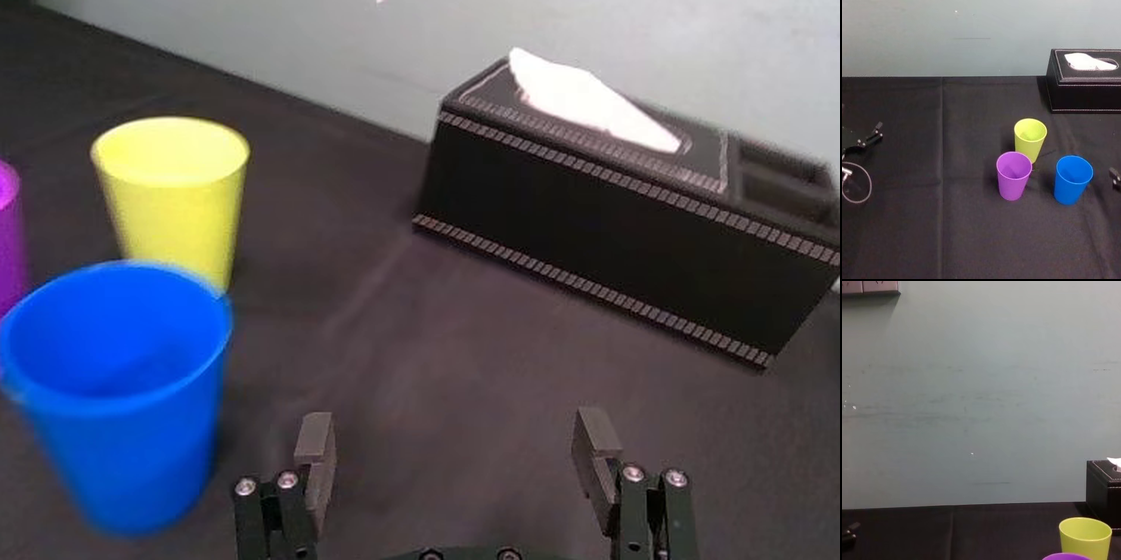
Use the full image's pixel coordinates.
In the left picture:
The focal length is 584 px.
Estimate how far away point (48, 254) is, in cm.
31.4
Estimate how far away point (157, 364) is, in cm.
22.3
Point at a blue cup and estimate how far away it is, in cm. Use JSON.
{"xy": [117, 386], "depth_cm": 22.0}
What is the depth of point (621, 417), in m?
0.300
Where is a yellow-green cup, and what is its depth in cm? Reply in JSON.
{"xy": [174, 194], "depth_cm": 24.7}
